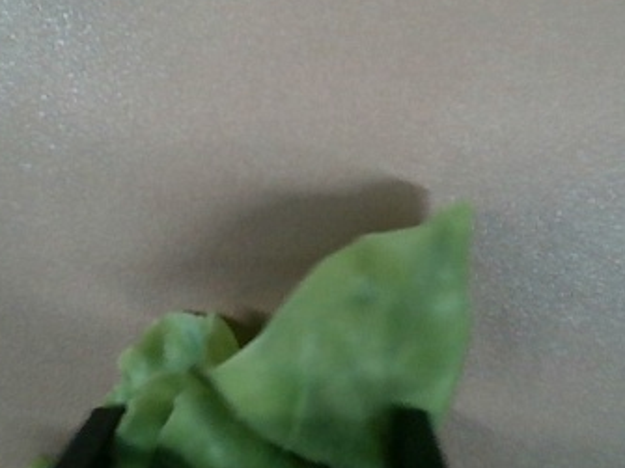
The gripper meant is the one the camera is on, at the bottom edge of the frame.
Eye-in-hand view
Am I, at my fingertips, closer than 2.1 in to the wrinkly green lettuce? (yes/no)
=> Yes
